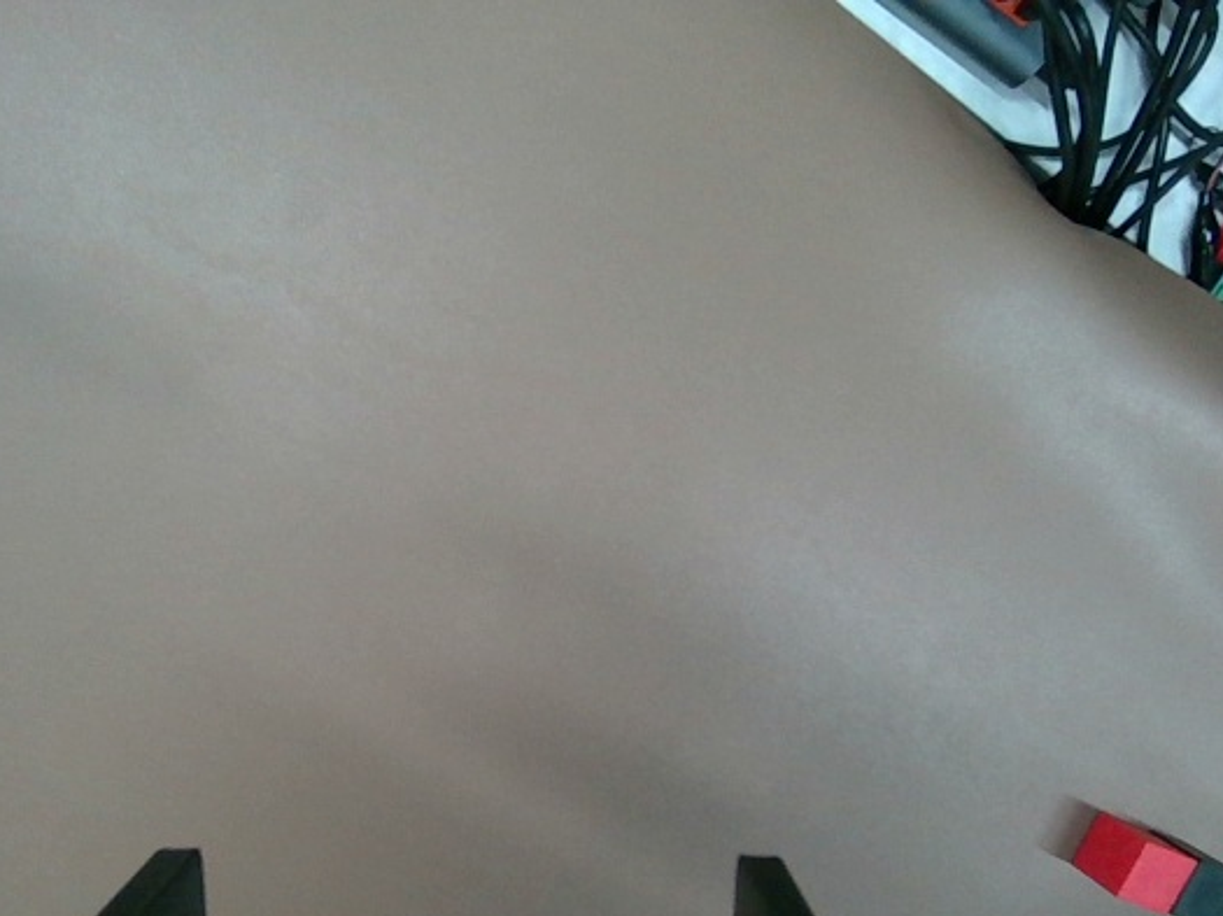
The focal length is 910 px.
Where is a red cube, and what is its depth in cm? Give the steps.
Pixel: (1119, 851)
Edge pixels: (1116, 895), (1152, 833)
Apparent size = sqrt((1152 - 1116)^2 + (895 - 833)^2) = 72 px
Physical size: about 3.8 cm
Depth = focal length * physical size / apparent size = 910 * 3.8 / 72 = 48.0 cm
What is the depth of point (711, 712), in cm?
46.3
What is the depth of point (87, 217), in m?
0.39
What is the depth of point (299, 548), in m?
0.43
